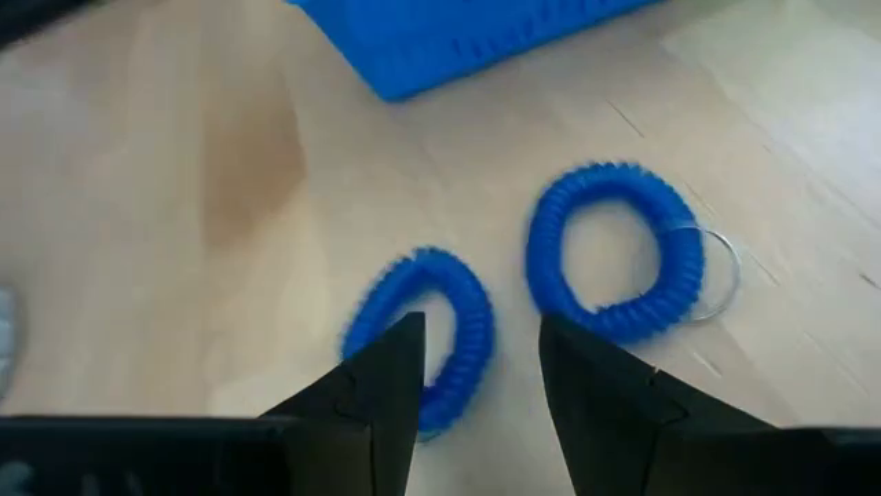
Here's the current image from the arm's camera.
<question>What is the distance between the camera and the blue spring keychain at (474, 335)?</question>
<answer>About 5 in.</answer>
